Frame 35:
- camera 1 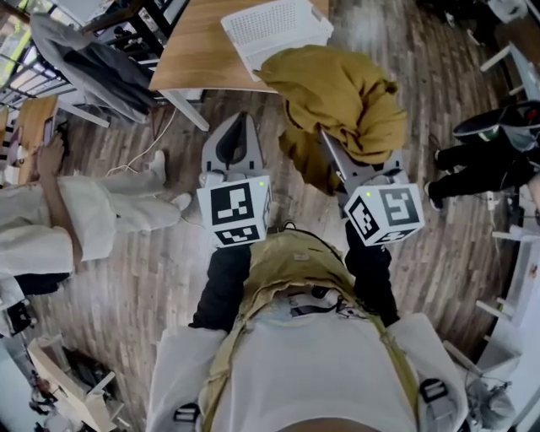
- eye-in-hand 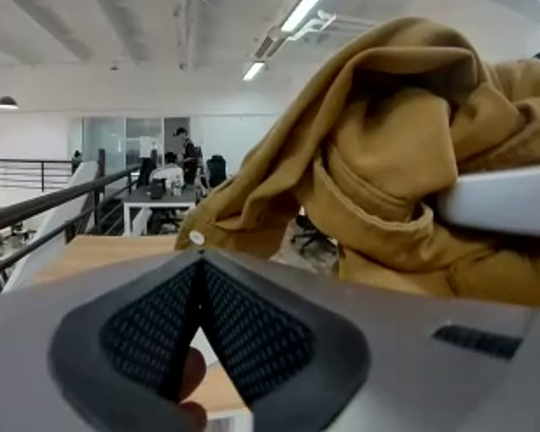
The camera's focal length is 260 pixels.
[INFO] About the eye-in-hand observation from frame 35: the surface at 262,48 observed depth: 12 ft
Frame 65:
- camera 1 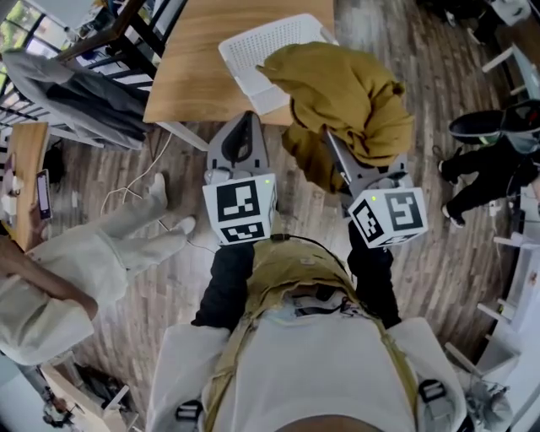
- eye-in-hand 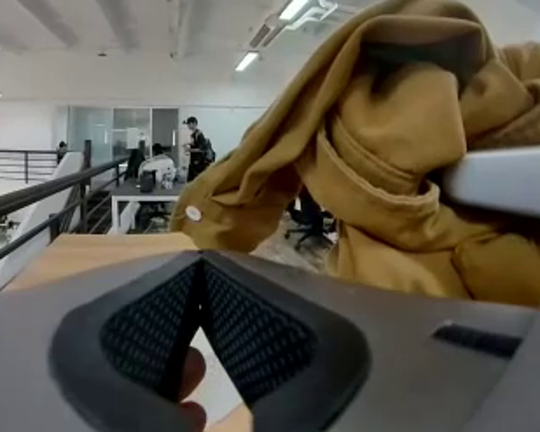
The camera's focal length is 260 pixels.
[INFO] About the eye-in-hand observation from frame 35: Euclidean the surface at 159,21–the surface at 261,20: 6 ft
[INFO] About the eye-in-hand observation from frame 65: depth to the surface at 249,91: 20 ft
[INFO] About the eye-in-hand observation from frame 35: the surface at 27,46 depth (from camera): 10 ft
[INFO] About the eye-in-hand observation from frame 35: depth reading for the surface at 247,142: 21 ft
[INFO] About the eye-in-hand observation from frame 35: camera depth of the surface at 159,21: 11 ft
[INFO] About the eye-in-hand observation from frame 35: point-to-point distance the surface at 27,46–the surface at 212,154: 17 ft
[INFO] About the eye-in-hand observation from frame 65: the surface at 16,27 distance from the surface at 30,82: 5 ft
